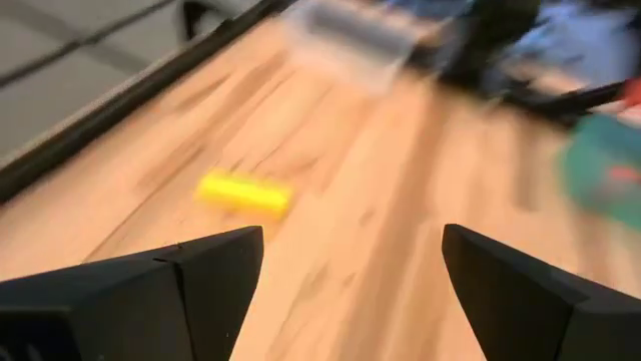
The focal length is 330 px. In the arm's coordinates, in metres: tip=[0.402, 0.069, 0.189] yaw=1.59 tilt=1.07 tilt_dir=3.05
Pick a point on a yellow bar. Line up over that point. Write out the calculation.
Yellow bar: pixel (243, 193)
Where the gripper would land: below the picture
Error right in the picture: about -0.058 m
Error up in the picture: about 0.150 m
Picture right, in the arm's axes = (cos(yaw), sin(yaw)) = (cos(1.59), sin(1.59)) = (-0.019, 1.000)
Picture up, in the arm's axes = (-sin(yaw), cos(yaw)) = (-1.000, -0.019)
Move = error right * picture right + error up * picture up = -0.058 * (-0.019, 1.000) + 0.150 * (-1.000, -0.019) = (-0.149, -0.061) m
New position = tip + move = (0.402, 0.069) + (-0.149, -0.061) = (0.253, 0.008) m
Length of the move = sqrt((-0.149)^2 + (-0.061)^2) = 0.161 m
Lined up before the move (within 0.02 m)? 0.161 >= 0.02, so no
